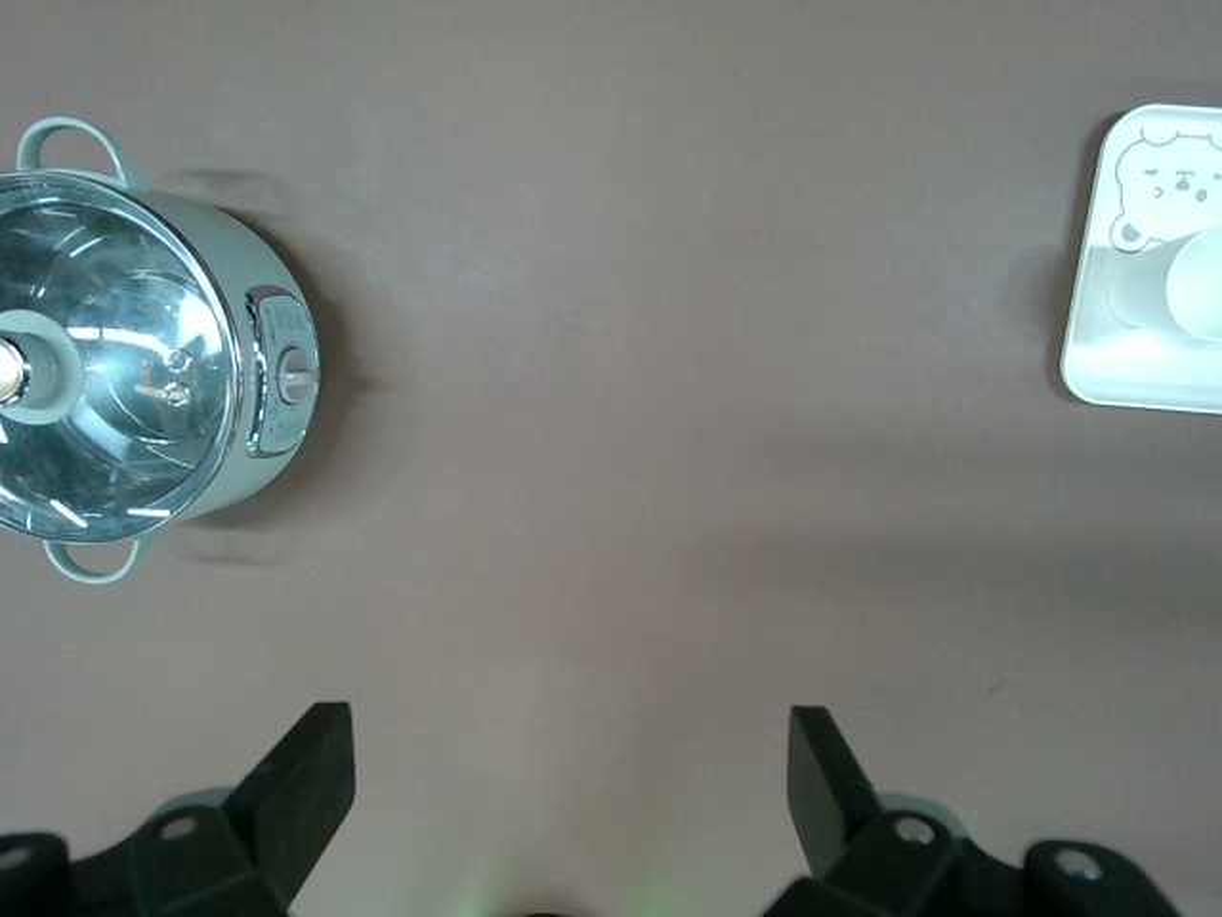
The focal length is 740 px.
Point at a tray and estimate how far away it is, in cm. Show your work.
Position in the image: (1127, 365)
Endpoints: (1140, 107), (1140, 407)
Apparent span = 407 - 107 = 300 px
Actual span ~ 22.3 cm
Distance = focal length * actual span / apparent span = 740 * 22.3 / 300 = 55.0 cm
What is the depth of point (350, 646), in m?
0.653
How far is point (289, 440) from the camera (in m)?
0.549
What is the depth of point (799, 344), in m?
0.591
